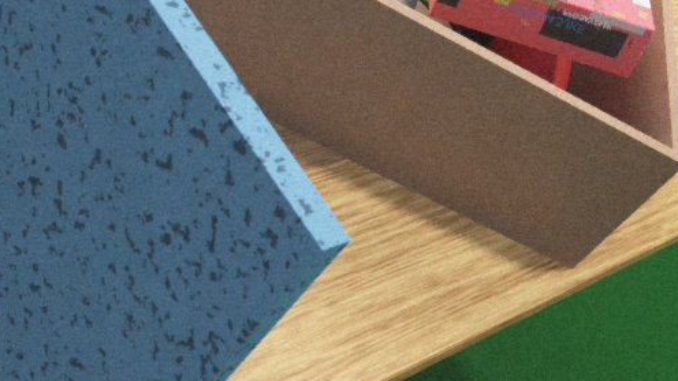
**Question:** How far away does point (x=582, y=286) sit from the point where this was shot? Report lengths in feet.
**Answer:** 4.5 feet

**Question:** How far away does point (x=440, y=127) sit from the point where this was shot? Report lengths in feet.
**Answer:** 4.1 feet

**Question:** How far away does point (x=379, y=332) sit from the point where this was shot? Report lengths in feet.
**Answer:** 3.9 feet

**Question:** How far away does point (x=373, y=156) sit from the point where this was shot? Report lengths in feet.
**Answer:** 4.2 feet

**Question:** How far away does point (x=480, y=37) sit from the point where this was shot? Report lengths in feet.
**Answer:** 4.9 feet

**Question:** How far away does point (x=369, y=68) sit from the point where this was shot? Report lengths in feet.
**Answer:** 4.0 feet

